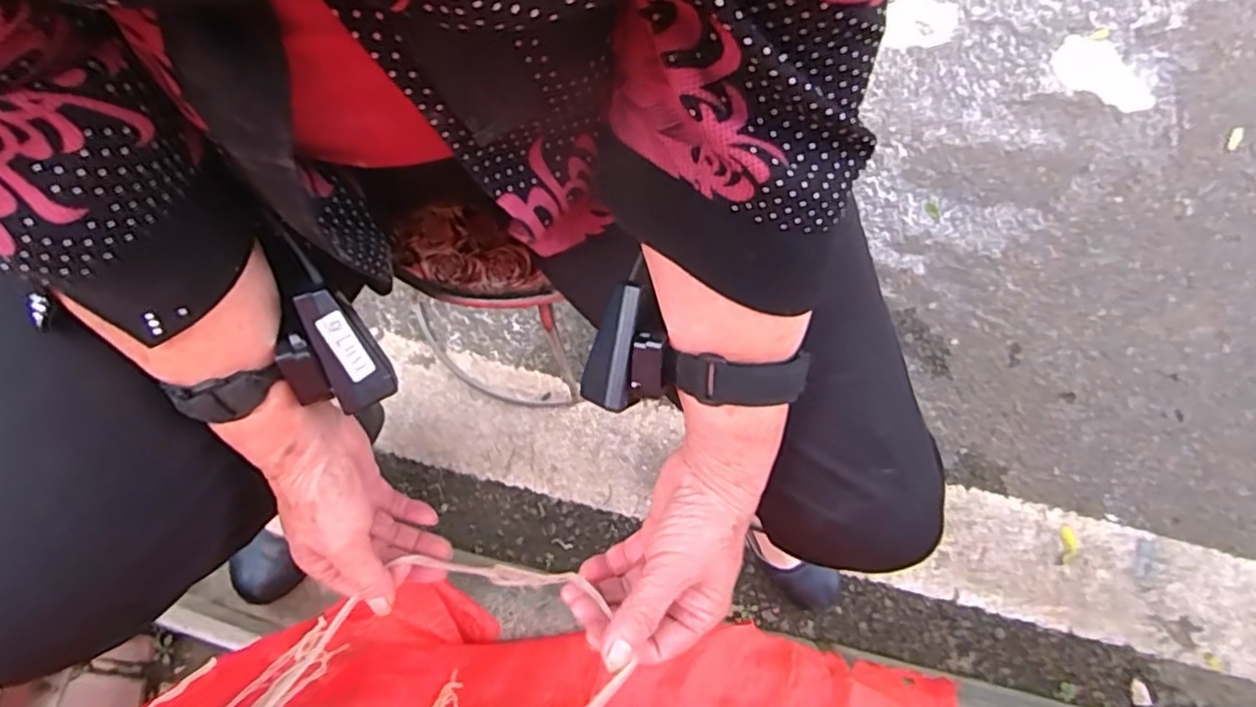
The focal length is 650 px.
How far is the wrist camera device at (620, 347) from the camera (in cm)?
34.7
